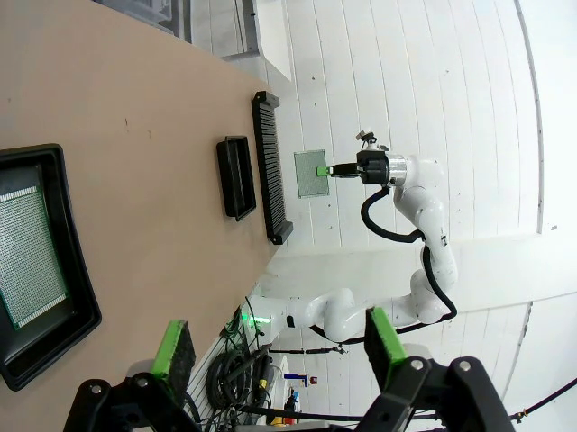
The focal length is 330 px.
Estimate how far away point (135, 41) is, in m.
0.401
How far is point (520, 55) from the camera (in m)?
1.585
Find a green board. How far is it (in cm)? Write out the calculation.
Location: (310, 174)
Opposite edges: (309, 151), (314, 196)
Size in the image = √((314 − 309)² + (196 − 151)²) = 45 px
True size ≈ 11.3 cm
Distance = focal length × true size / size in the image = 330 × 11.3 / 45 = 82.9 cm
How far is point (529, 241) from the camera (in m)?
1.832
